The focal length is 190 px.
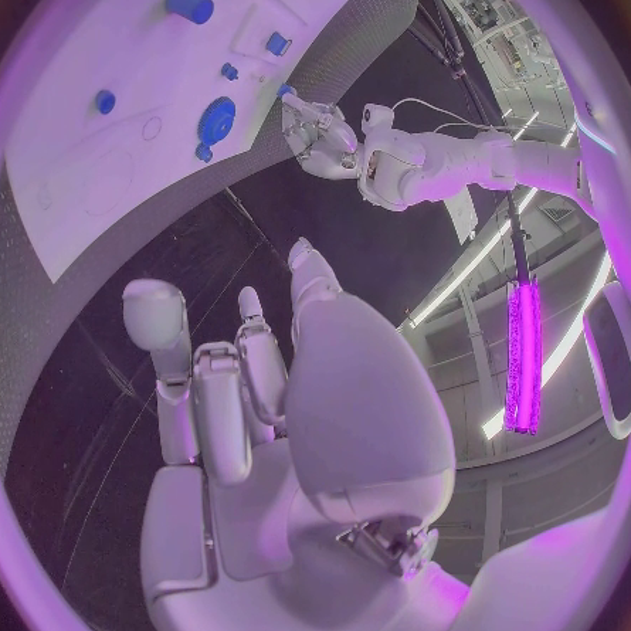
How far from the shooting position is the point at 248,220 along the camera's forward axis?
3.130 feet

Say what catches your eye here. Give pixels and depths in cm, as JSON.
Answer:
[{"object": "knob", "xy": [216, 121], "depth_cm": 17.9}]

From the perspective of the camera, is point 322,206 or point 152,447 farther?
point 322,206

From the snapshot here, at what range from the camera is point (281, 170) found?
840 millimetres

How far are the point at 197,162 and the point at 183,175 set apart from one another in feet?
0.094

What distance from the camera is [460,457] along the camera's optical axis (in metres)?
1.624

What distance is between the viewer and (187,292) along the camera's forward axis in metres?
0.688

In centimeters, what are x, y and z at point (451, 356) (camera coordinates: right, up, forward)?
(189.6, -44.1, 225.5)

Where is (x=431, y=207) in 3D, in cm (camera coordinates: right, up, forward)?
(65.8, 48.8, 90.7)

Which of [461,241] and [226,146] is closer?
[226,146]

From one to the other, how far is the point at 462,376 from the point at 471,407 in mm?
362

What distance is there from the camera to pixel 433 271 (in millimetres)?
1033

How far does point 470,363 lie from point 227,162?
2902mm

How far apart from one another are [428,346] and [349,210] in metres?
2.396

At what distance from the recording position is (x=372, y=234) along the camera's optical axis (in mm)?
983

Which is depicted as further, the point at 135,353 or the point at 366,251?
the point at 366,251

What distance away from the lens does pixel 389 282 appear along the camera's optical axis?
1.068 metres

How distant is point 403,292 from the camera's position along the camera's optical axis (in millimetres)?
1084
